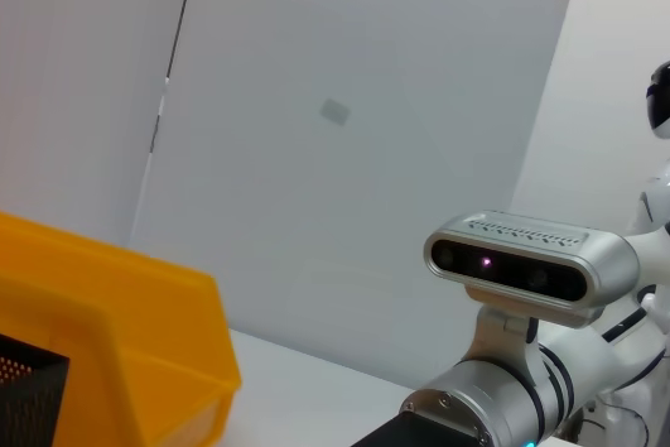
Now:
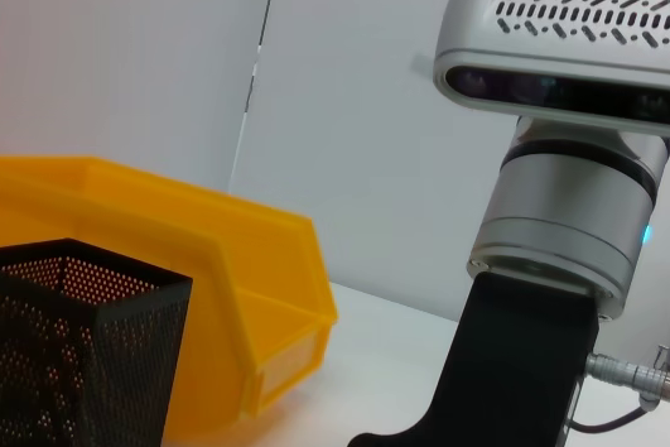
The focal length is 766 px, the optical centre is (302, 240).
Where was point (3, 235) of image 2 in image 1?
out of view
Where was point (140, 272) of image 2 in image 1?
[10, 350]
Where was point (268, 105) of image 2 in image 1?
[174, 147]
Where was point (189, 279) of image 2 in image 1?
[66, 359]
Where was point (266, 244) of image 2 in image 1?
[165, 303]
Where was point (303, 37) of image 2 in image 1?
[212, 78]
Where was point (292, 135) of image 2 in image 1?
[199, 179]
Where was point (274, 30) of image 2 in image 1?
[182, 70]
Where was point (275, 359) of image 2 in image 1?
[169, 438]
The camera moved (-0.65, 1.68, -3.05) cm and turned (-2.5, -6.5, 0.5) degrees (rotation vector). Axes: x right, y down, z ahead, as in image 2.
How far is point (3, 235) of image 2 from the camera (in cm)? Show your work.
In image 1: out of view, so can't triangulate
Estimated depth ≈ 44.0 cm
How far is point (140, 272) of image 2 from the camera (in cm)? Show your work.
In image 1: (10, 350)
Lens distortion: small
Corrected for the turn = (10, 350) rotated by (2.5, 6.5, -0.5) degrees = (108, 315)
Shift in y = 315 - 272 = 43 px
Pixels from centre = 315 - 240 = 75 px
Depth = (focal length × move down - pixels from centre × move ahead) / shift = (766 × 1.68 - 75 × (-3.05)) / 43 = (1286.88 - (-228.75)) / 43 = 1515.63 / 43 = 35.2 cm
